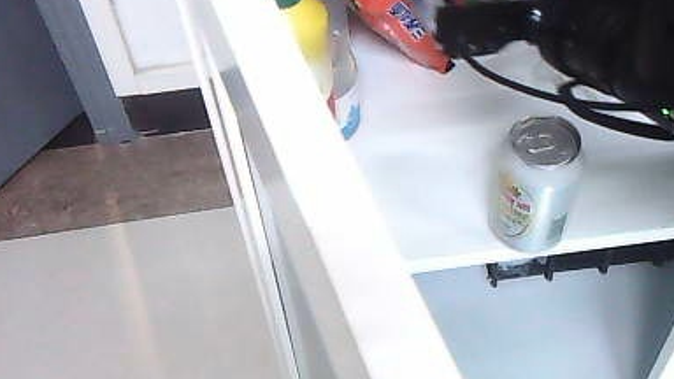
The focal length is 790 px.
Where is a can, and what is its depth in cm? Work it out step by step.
Pixel: (537, 155)
Endpoints: (496, 178), (574, 188)
Apparent size = sqrt((574 - 496)^2 + (188 - 178)^2) = 79 px
Actual size ≈ 6.2 cm
Distance = focal length * actual size / apparent size = 790 * 6.2 / 79 = 62.0 cm
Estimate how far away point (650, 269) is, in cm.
117.6
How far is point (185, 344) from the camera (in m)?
1.231
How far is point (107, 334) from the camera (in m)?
1.243
